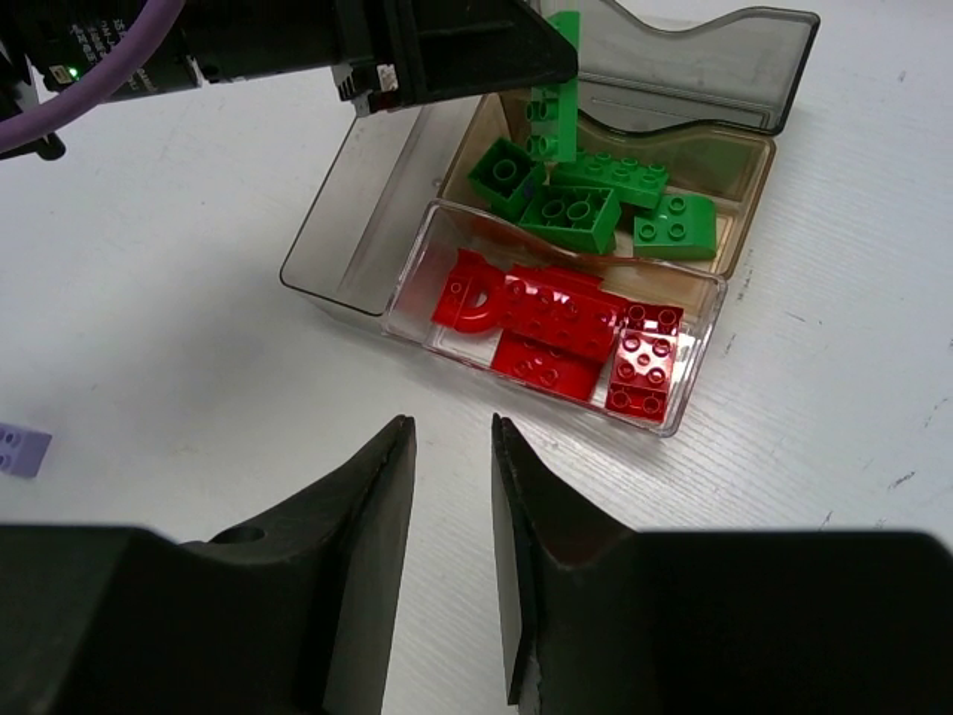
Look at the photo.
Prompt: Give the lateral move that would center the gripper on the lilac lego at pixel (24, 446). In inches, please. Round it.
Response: 12 in to the left or so.

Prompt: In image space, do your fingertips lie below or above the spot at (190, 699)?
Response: In the frame, the fingertips are above the spot at (190, 699).

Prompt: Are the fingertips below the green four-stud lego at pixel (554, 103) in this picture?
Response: Yes.

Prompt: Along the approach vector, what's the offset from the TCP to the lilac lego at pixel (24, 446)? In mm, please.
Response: Roughly 131 mm.

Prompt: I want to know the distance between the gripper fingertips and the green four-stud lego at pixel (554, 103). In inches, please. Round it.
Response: It's 7 in.

